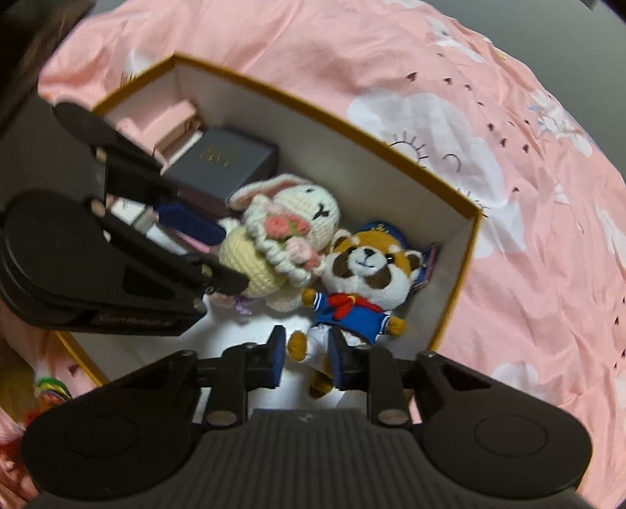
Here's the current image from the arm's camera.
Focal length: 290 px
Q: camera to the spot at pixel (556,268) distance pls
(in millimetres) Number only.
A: 280
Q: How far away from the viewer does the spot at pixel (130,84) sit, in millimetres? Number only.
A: 183
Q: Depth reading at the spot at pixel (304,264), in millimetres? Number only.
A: 190
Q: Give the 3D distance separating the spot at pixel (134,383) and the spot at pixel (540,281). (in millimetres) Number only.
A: 342
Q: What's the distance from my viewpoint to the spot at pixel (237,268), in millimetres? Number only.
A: 184
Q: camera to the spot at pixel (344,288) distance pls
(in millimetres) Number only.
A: 210
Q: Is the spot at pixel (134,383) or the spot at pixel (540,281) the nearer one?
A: spot at pixel (134,383)
